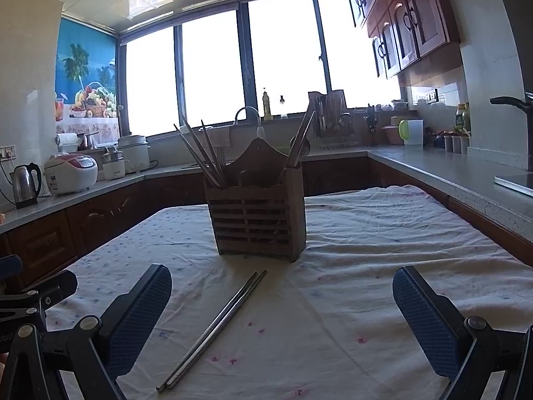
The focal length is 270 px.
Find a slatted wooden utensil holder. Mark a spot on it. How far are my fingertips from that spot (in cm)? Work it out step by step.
Where the fingertips would meet: at (282, 262), depth ≈ 12.9 cm
Slatted wooden utensil holder: at (258, 217), depth ≈ 39.9 cm
Ahead = object depth - fingertip depth = 39.9 - 12.9 = 27.0 cm
Right of the fingertips ≈ -3.3 cm
Down from the fingertips ≈ 0.5 cm
Total distance = √(ahead² + right² + down²) = √(27.0² + (-3.3)² + 0.5²) = 27.2 cm
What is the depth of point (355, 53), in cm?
201.3
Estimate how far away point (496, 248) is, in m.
0.299
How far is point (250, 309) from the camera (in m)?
0.281
